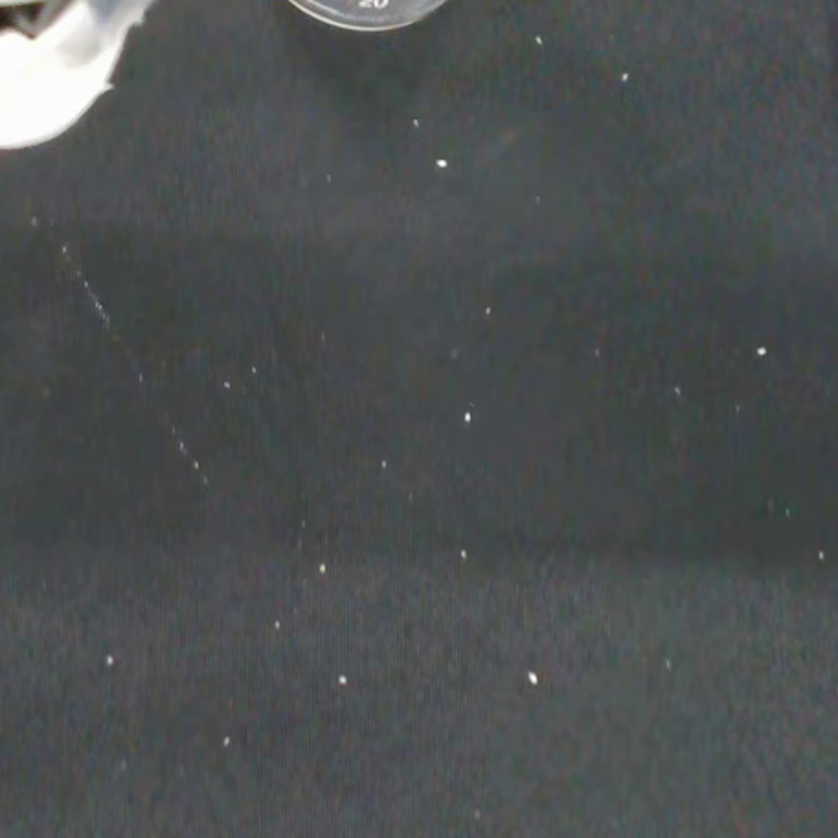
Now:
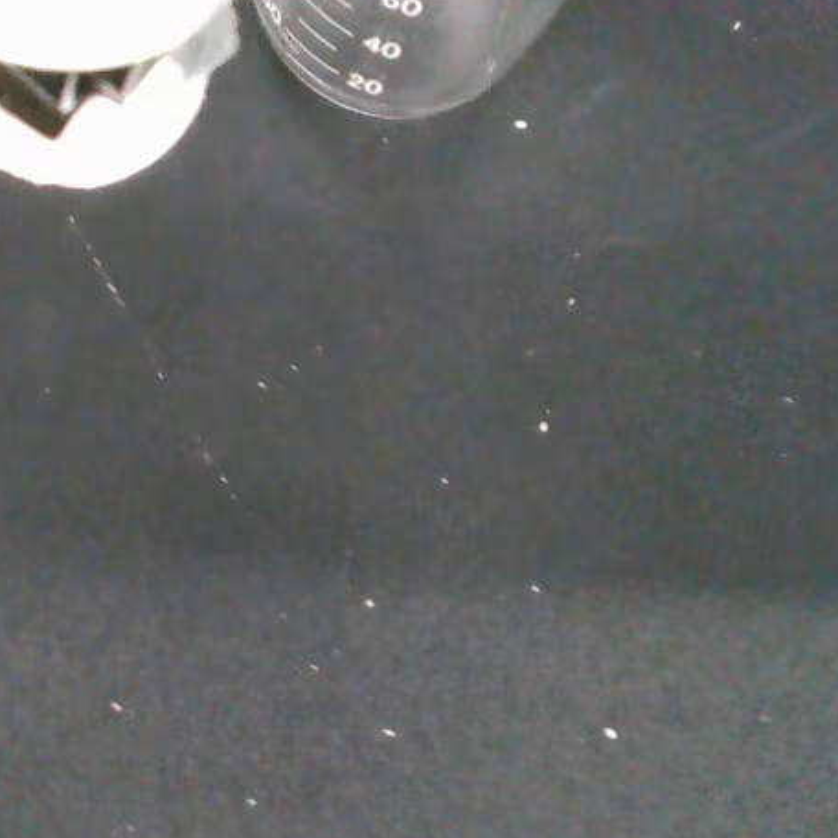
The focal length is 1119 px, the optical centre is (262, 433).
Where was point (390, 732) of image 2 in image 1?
[344, 679]
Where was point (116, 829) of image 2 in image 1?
[110, 764]
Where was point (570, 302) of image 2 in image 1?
[487, 310]
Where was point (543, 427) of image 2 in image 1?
[467, 417]
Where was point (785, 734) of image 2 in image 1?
[684, 675]
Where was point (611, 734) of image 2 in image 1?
[533, 678]
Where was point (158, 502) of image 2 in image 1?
[142, 487]
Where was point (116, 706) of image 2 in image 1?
[110, 660]
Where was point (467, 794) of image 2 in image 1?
[411, 730]
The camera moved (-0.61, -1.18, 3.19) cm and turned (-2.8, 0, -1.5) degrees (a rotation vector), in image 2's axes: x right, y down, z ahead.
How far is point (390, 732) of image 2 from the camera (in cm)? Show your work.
In image 1: (344, 679)
Lens distortion: small
Corrected for the turn = (344, 679) rotated by (2.8, 0, 1.5) degrees = (338, 624)
Parallax in y = 624 - 732 = -108 px
Pixels from centre = 624 - 433 = 191 px
Depth = (focal length × move down - pixels from centre × move ahead) / parallax = (1119 × (-1.18) - 191 × 3.19) / (-108) = (-1320.42 - 609.29) / (-108) = -1929.71 / (-108) = 17.9 cm
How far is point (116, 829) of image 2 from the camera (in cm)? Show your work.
In image 1: (110, 764)
Lens distortion: small
Corrected for the turn = (110, 764) rotated by (2.8, 0, 1.5) degrees = (104, 701)
Parallax in y = 701 - 829 = -128 px
Pixels from centre = 701 - 433 = 268 px
Depth = (focal length × move down - pixels from centre × move ahead) / parallax = (1119 × (-1.18) - 268 × 3.19) / (-128) = (-1320.42 - 854.92) / (-128) = -2175.34 / (-128) = 17.0 cm
